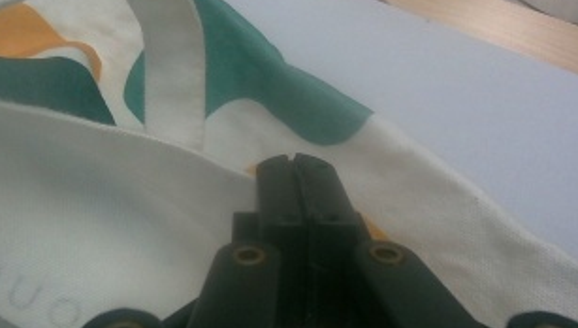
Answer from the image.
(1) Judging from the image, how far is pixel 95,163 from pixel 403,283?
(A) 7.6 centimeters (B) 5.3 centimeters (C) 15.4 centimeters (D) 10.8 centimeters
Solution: D
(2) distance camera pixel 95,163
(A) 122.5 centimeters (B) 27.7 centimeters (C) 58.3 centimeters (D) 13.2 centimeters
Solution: D
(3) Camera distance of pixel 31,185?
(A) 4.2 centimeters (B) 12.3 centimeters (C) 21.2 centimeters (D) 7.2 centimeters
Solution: B
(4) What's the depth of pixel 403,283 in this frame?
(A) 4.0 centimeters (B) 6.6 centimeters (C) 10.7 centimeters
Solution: B
